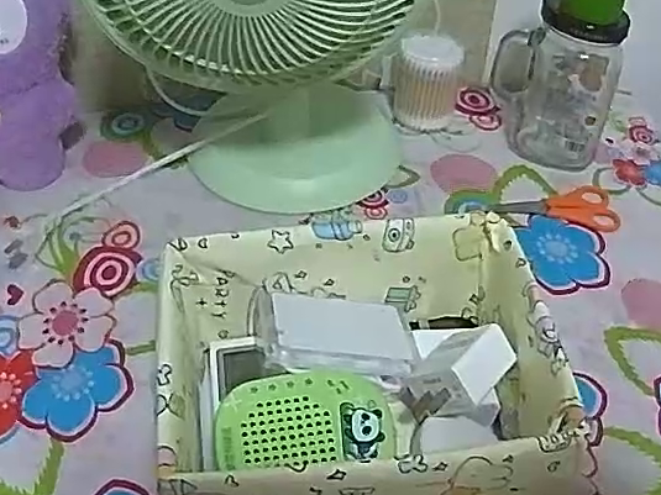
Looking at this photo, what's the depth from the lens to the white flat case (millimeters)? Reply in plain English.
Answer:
Relative to the camera, the white flat case sits at a depth of 410 mm.
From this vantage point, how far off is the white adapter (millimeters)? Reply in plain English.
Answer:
From the viewpoint of this photo, the white adapter is 379 mm away.
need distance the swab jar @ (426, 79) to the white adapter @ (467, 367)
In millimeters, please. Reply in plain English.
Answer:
Between the swab jar and the white adapter, the distance is 320 mm.
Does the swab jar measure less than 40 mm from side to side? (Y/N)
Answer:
N.
